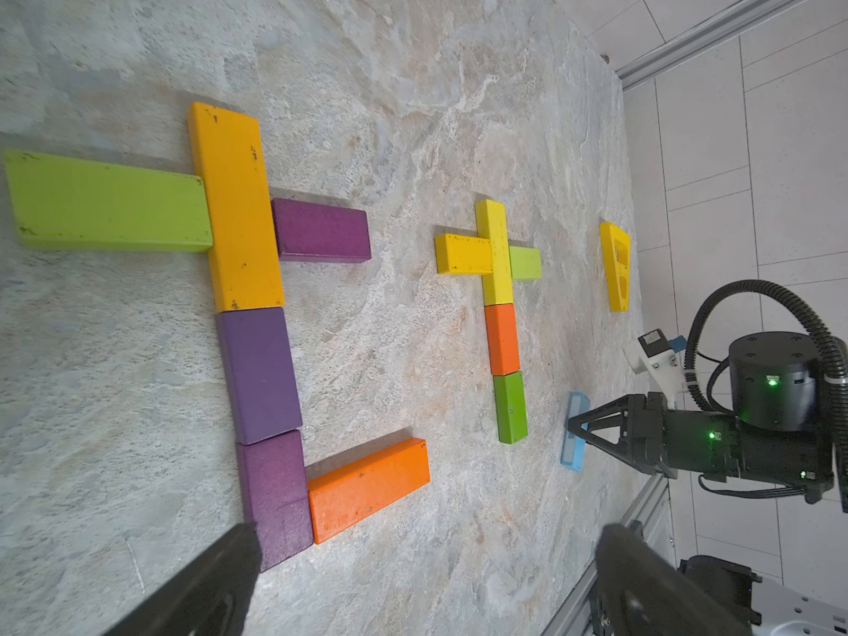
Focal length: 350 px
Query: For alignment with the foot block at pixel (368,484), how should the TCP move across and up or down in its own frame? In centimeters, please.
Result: Left 3.7 cm, down 8.3 cm.
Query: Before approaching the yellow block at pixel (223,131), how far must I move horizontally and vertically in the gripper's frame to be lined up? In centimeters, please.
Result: Left 9.7 cm, up 9.2 cm.
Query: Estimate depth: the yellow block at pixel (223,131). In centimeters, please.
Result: About 16.7 cm.
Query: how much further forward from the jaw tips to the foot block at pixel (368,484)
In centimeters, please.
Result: About 8.9 cm.
